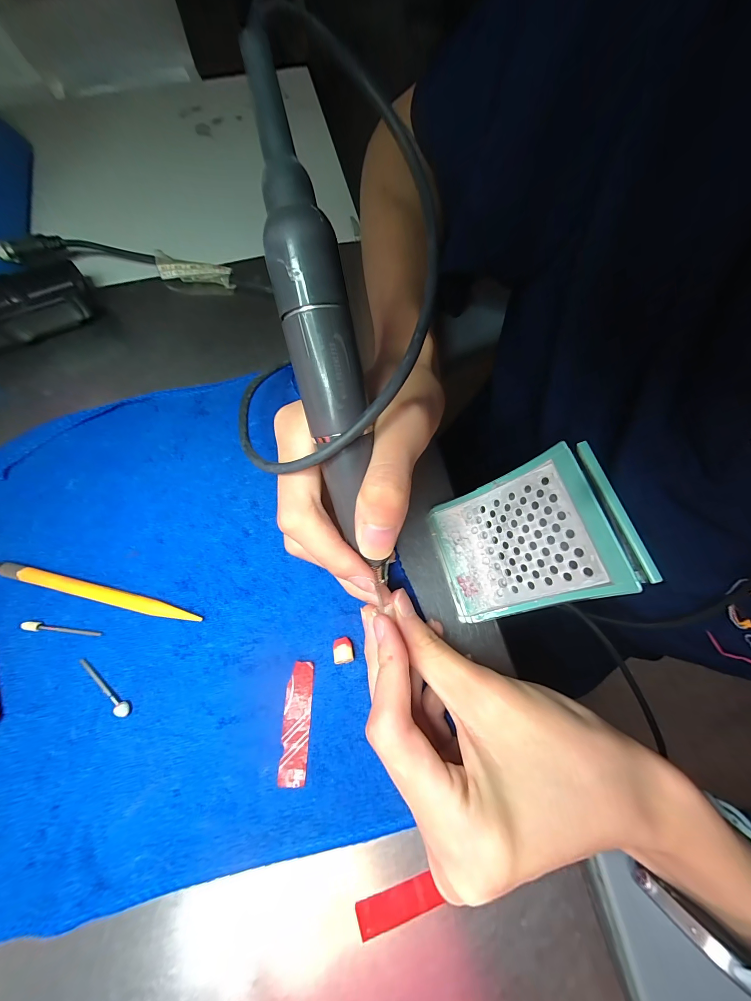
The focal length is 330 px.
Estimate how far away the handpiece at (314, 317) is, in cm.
12.4
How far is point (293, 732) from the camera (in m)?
0.175
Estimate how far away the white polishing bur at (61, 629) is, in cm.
19.0
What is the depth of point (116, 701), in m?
0.177
